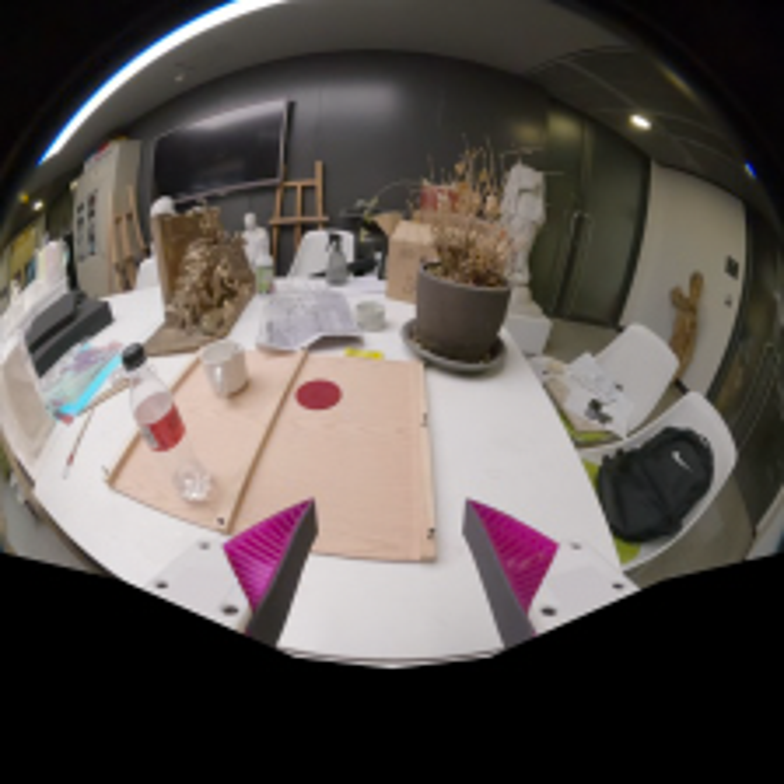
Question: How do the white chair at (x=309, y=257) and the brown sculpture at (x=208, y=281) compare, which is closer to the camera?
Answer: Closer: the brown sculpture

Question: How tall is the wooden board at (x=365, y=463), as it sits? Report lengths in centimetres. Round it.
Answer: I'd say 2 cm.

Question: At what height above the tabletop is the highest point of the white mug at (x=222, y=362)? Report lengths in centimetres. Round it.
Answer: It reaches 9 cm.

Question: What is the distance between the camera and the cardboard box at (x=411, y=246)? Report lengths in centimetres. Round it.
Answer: 90 cm or so.

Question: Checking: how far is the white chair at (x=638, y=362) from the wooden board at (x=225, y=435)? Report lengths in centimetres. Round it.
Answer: It's about 151 cm.

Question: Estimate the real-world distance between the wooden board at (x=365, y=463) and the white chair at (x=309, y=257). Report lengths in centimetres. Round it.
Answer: About 180 cm apart.

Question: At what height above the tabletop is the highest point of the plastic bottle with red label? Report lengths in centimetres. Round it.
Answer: It reaches 24 cm.

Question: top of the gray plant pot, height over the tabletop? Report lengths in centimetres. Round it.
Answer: Its top is 19 cm up.

